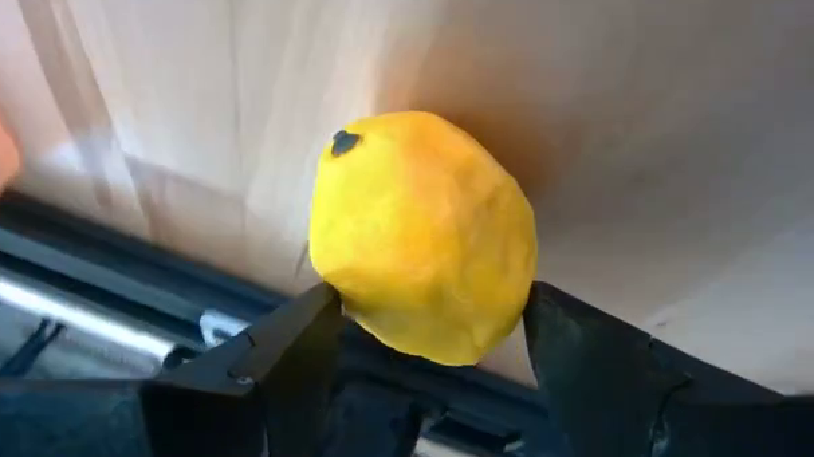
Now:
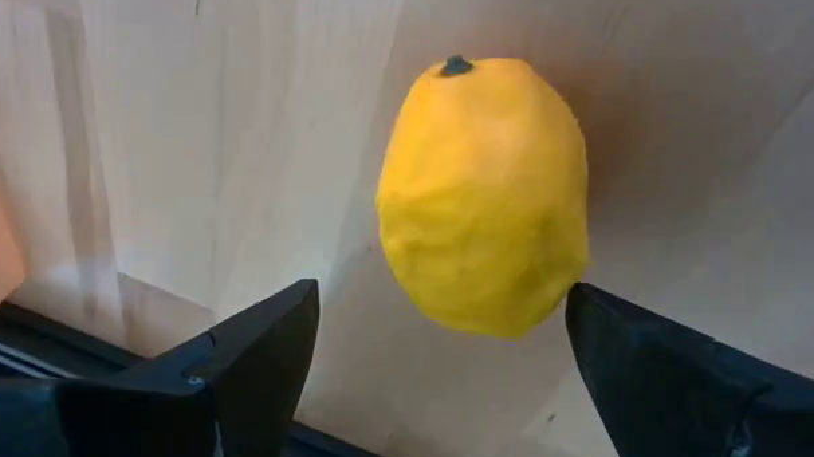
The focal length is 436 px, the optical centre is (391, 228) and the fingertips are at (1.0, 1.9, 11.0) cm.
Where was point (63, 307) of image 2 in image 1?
[73, 198]
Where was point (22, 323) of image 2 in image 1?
[28, 211]
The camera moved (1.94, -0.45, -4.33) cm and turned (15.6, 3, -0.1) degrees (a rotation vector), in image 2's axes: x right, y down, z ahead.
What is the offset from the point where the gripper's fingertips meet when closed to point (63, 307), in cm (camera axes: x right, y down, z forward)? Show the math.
Match in image 1: (73, 198)
Lens distortion: small
Corrected for the turn = (73, 198) rotated by (-15.6, -3, 0.1) degrees = (30, 319)
Shift in x = 30 - 63 = -33 px
Pixels from centre = 30 - 391 = -361 px
Depth = (focal length * move right - pixels from centre * move ahead) / shift = (436 * 1.94 - (-361) * (-4.33)) / (-33) = (845.84 - 1563.13) / (-33) = -717.29 / (-33) = 21.7 cm
Right of the camera: about -16.6 cm
Down from the camera: about 4.0 cm
From the fingertips = (right, down, depth) - fingertips = (-16.6, 4.0, 21.7) - (1.0, 1.9, 11.0) = (-17.6, 2.1, 10.7) cm
Is that point where the fingertips would close? no
